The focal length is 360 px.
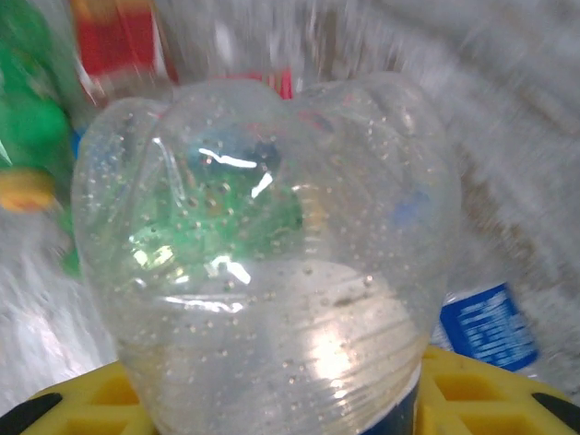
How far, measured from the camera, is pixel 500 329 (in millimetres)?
186

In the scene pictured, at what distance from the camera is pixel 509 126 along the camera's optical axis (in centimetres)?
27.2

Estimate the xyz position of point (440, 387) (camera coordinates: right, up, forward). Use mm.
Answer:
(31, -35, 72)

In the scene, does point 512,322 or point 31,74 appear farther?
point 31,74

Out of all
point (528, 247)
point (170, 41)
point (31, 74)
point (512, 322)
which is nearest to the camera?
point (512, 322)

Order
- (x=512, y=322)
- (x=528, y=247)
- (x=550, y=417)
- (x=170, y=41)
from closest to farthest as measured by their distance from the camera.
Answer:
(x=550, y=417) → (x=512, y=322) → (x=528, y=247) → (x=170, y=41)

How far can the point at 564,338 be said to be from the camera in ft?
0.79

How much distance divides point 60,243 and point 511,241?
32.2 cm

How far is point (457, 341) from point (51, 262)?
268 millimetres

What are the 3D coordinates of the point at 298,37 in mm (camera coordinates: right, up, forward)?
(7, 145, 289)

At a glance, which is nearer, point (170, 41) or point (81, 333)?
point (81, 333)

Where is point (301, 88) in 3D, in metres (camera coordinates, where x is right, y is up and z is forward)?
(0.009, 0.101, 0.280)

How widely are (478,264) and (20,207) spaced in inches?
12.08

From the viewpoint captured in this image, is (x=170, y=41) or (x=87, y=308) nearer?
(x=87, y=308)

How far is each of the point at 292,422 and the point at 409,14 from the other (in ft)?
1.08

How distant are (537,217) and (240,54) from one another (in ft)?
0.84

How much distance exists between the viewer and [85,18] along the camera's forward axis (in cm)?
22.8

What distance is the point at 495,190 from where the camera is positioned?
0.857 ft

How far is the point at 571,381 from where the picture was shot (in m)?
0.23

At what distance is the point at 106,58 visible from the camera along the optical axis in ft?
0.72

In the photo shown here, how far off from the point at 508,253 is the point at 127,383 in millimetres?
261

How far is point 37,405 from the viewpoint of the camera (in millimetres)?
60

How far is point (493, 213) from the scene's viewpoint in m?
0.26
